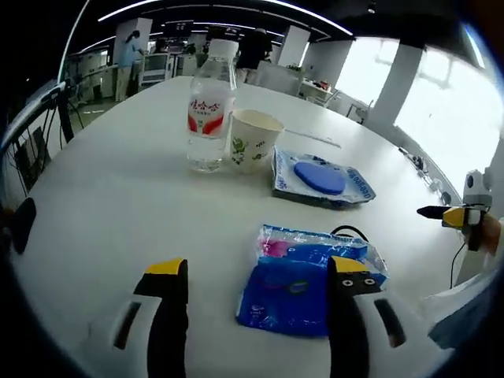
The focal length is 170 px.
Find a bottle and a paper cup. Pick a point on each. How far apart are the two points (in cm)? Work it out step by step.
Bottle: at (214, 83), depth ≈ 14.9 cm
Paper cup: at (256, 130), depth ≈ 19.5 cm
Offset across the image ≈ 6.1 cm
Depth offset = 19.5 − 14.9 = 4.6 cm
Total distance = √(offset across the image² + depth offset²) = √(6.1² + 4.6²) = 7.6 cm
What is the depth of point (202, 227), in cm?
17.2
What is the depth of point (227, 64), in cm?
14.5
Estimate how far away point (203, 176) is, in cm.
22.8
